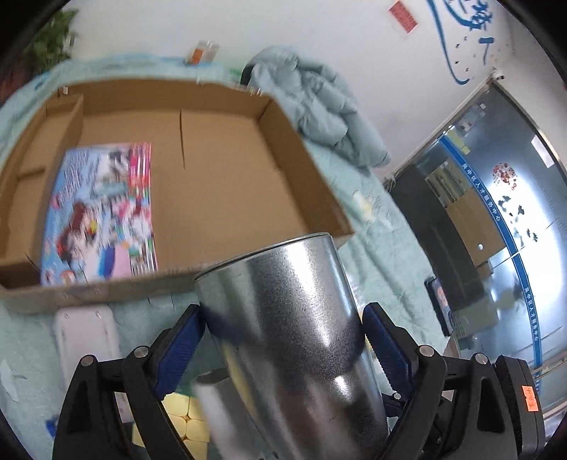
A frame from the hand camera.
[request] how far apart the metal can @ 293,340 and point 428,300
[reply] 53.4 centimeters or so.
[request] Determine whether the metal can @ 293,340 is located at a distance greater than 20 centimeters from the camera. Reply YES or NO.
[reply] NO
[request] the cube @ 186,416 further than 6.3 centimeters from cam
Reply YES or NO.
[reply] YES
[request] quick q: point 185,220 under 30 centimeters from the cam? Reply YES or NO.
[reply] YES
